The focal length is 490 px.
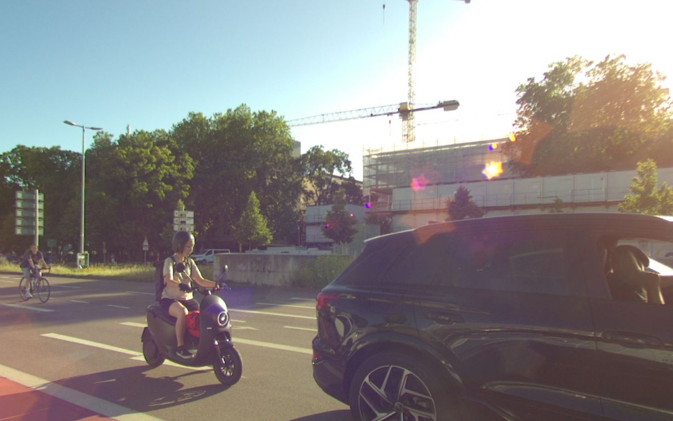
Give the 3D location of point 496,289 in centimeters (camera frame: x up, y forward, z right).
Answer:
(-47, 313, 96)

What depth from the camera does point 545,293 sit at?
2.98 metres

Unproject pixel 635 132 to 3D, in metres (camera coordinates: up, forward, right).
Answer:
(6.87, 50.46, 27.47)

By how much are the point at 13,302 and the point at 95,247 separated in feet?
189

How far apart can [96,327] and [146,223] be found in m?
56.6

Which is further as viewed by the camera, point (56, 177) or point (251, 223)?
point (56, 177)

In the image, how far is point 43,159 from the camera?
70.2 metres

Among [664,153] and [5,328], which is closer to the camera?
[5,328]

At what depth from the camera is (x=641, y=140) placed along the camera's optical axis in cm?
5630

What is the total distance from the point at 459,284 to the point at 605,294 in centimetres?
78

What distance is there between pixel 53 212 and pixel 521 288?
83.5 meters

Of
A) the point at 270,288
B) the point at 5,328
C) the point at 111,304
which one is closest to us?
the point at 5,328

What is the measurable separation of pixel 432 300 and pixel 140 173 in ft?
209

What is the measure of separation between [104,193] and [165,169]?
896 cm

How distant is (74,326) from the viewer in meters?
9.07

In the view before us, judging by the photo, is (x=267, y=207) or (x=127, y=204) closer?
(x=127, y=204)

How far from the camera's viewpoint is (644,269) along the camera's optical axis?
3592 millimetres

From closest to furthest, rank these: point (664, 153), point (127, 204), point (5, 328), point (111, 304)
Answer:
1. point (5, 328)
2. point (111, 304)
3. point (664, 153)
4. point (127, 204)

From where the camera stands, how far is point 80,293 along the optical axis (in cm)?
1614

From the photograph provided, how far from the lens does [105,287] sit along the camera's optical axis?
1869 cm

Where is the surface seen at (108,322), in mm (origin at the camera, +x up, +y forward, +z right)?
(-2224, 9532, -4694)

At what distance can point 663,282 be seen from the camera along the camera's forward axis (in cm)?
353

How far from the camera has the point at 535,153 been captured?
2469 inches
